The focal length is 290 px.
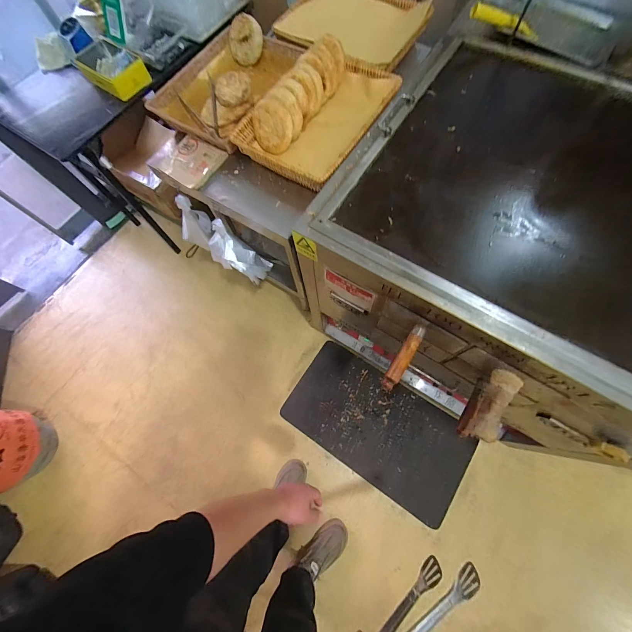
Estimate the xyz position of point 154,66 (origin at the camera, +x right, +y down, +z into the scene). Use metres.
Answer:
(-0.568, -0.876, 1.008)

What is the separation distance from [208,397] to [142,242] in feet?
3.273

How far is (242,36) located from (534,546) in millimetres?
1906

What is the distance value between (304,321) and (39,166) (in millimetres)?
1416

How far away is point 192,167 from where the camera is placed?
29.98 inches

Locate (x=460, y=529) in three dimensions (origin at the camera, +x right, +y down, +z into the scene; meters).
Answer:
(0.536, 0.793, 1.066)

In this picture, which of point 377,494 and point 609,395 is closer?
point 609,395

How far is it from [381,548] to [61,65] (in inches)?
86.68

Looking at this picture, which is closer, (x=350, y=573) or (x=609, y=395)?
(x=609, y=395)

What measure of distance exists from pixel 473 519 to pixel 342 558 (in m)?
0.507

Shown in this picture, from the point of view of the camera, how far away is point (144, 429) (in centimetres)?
128.8

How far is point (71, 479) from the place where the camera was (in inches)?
47.76

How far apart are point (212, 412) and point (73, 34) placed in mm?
1485

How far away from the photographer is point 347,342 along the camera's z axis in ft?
3.972

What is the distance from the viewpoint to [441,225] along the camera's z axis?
60.1 centimetres

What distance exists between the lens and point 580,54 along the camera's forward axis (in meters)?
0.722

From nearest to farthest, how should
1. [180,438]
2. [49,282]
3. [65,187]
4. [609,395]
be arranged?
1. [609,395]
2. [180,438]
3. [65,187]
4. [49,282]

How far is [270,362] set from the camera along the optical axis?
1357mm

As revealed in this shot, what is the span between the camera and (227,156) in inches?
30.37

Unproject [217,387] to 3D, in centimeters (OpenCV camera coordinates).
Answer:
(-46.1, 33.5, 133.9)

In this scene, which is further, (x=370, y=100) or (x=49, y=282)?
(x=49, y=282)

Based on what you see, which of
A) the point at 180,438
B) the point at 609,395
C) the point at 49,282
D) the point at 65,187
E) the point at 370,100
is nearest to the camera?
the point at 609,395

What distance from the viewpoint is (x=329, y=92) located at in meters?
0.752
